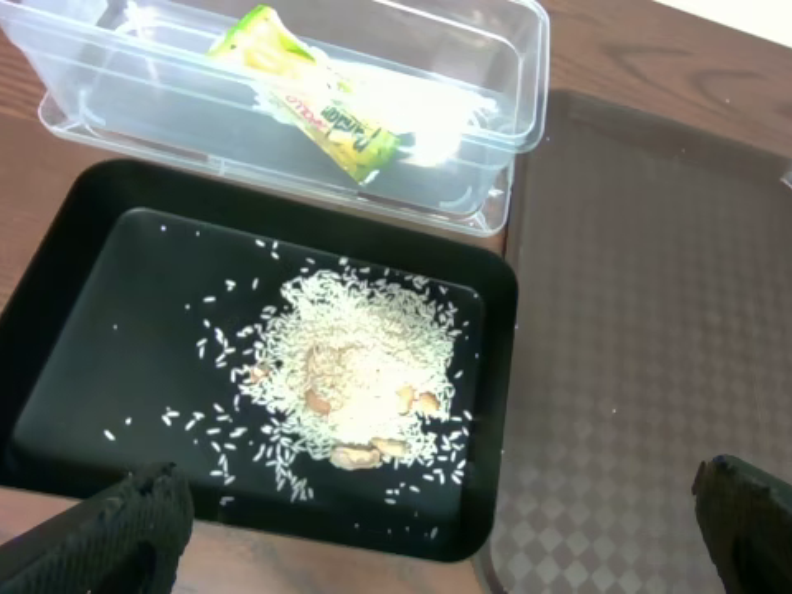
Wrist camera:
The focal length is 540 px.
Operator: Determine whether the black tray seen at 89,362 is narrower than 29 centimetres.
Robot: Yes
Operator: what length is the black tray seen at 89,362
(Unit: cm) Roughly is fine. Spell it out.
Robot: Twenty-seven centimetres
